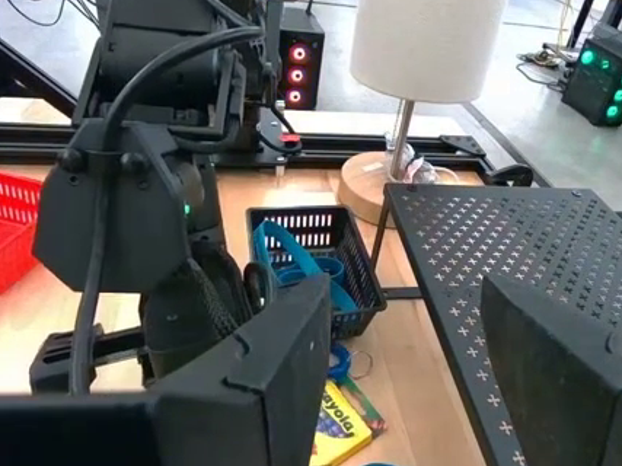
Would the blue strap at <268, 229> require a move to the left to line up with the stationary gripper? Reply YES or NO.
Answer:
NO
Relative to the black basket at <319, 224>, is the gripper positioned on the left or the right in this image?
Answer:
right
Would a 70 centimetres advance along the gripper axis move the fingertips beyond the level of the black basket at <319, 224>? Reply YES or NO.
Answer:
YES
Would the fingertips end up short of the blue strap at <268, 229> if the gripper moved forward exactly 50 centimetres? Reply YES or NO.
Answer:
NO
